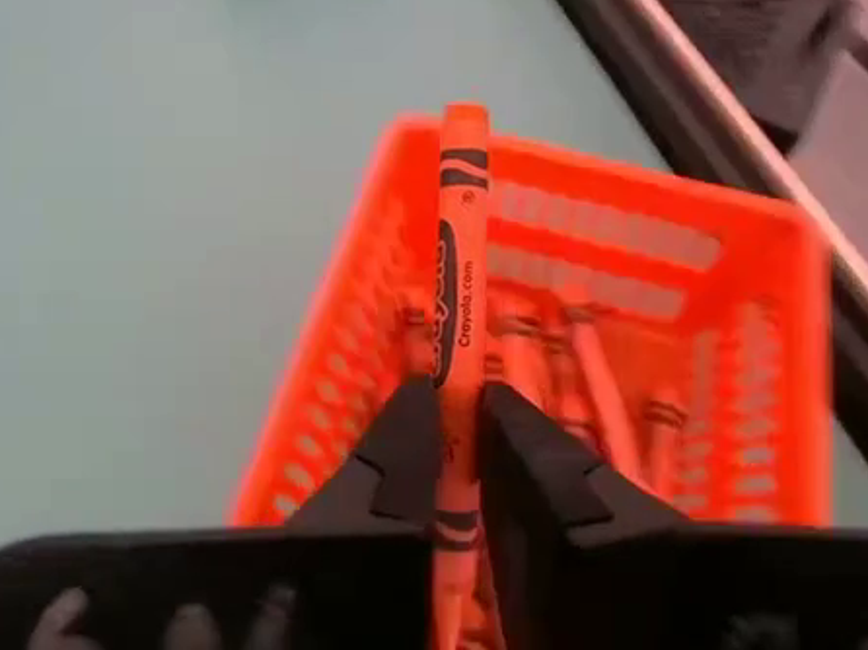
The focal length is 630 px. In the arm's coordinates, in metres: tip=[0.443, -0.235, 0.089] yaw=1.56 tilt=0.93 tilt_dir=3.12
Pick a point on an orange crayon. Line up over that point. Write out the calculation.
Orange crayon: pixel (460, 242)
Going straight down, the gripper lands at: (462, 410)
Gap right in the picture ≈ -0.001 m
Gap up in the picture ≈ 0.018 m
Picture right, in the arm's axes = (cos(yaw), sin(yaw)) = (cos(1.56), sin(1.56)) = (0.011, 1.000)
Picture up, in the arm's axes = (-sin(yaw), cos(yaw)) = (-1.000, 0.011)
Move = gap right × picture right + gap up × picture up = -0.001 × (0.011, 1.000) + 0.018 × (-1.000, 0.011) = (-0.018, -0.001) m
Target = tip + move = (0.443, -0.235) + (-0.018, -0.001) = (0.425, -0.236) m
Distance to move = √((-0.018)² + (-0.001)²) = 0.018 m
Lined up before the move (within 0.02 m)? 0.018 < 0.02, so yes
